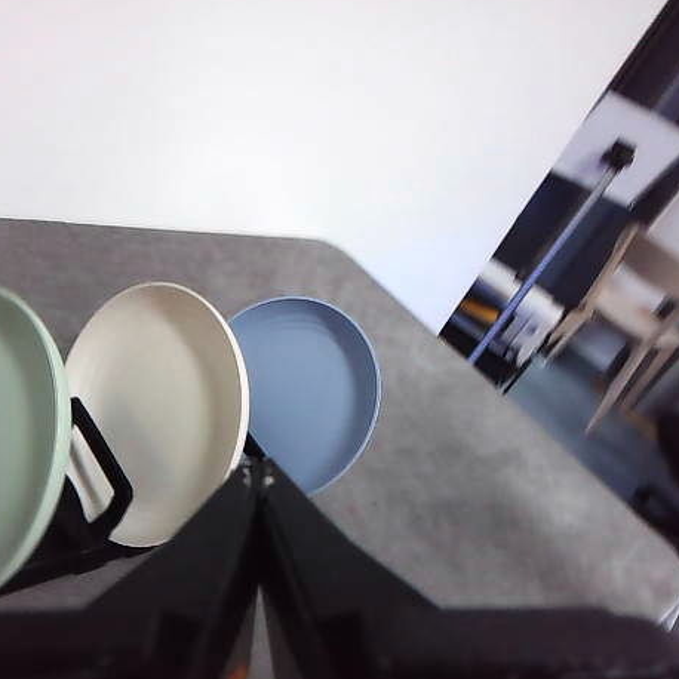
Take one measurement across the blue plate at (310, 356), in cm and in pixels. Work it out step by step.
Physical size ≈ 18.0 cm
Edge pixels: (296, 296), (328, 483)
Size in the image = sqrt((328 - 296)^2 + (483 - 296)^2) = 190 px
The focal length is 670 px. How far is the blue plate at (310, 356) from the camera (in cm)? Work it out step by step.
Depth = focal length * physical size / size in the image = 670 * 18.0 / 190 = 63.5 cm
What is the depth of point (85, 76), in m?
0.778
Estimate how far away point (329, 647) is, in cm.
6.9
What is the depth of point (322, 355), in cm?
63.1
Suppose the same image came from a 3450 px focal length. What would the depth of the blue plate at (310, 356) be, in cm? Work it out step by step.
Depth = focal length * physical size / size in the image = 3450 * 18.0 / 190 = 326.8 cm
